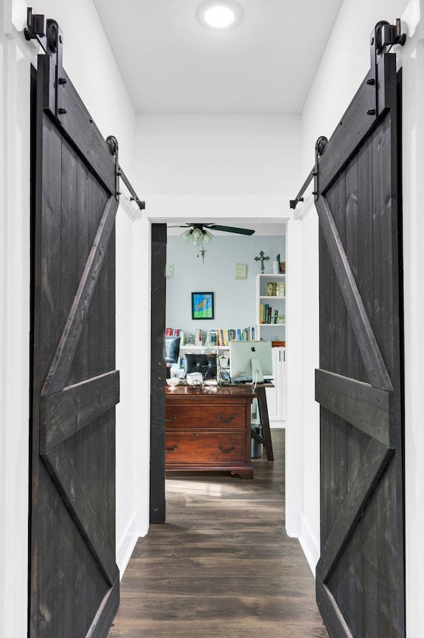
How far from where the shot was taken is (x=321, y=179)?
2.27m

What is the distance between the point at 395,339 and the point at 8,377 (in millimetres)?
1068

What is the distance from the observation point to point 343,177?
1.95 m

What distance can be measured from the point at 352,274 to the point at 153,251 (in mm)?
1827

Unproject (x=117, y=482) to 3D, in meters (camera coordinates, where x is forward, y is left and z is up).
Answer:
(2.59, 0.51, -0.88)

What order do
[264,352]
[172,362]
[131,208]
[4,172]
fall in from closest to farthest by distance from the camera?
[4,172]
[131,208]
[264,352]
[172,362]

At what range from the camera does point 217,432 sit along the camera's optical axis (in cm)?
435

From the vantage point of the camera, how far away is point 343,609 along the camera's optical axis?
74.9 inches

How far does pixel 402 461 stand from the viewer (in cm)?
139

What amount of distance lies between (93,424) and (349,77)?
179cm

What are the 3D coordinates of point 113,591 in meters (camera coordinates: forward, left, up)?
(2.18, 0.44, -1.24)

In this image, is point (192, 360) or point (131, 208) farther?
point (192, 360)

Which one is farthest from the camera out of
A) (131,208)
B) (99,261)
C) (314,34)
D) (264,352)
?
(264,352)

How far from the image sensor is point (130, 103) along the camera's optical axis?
3029mm

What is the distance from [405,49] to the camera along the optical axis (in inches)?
54.2

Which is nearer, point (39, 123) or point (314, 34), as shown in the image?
point (39, 123)

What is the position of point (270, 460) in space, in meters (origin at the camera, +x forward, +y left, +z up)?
(4.88, -0.60, -1.44)

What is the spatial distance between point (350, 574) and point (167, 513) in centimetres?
193

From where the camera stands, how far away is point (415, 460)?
1302 mm

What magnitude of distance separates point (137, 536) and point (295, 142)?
9.09 feet

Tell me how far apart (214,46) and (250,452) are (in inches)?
127

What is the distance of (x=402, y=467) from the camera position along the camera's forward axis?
139 cm

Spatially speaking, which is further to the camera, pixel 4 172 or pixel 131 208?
pixel 131 208
